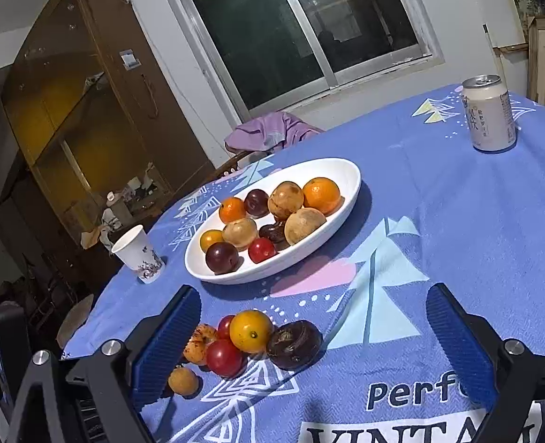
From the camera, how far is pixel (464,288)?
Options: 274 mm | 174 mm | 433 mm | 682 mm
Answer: 174 mm
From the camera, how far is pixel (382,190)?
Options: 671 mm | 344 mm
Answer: 344 mm
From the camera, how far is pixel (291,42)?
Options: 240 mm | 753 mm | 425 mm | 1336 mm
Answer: 1336 mm
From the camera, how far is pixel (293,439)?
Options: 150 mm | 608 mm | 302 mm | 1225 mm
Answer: 150 mm
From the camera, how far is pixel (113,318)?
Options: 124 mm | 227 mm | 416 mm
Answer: 416 mm
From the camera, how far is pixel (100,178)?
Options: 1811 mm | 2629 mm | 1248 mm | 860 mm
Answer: 1811 mm
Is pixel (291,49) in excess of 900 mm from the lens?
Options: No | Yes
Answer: Yes
